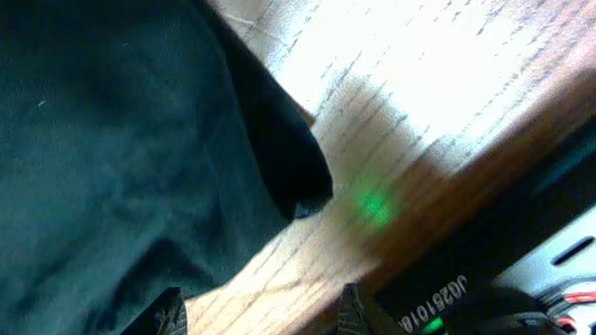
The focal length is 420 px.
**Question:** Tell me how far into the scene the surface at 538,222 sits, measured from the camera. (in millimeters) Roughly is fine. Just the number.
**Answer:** 154

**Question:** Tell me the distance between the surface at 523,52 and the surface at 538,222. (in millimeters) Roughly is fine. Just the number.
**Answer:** 59

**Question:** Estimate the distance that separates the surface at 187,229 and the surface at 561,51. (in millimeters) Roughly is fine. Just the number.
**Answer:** 135

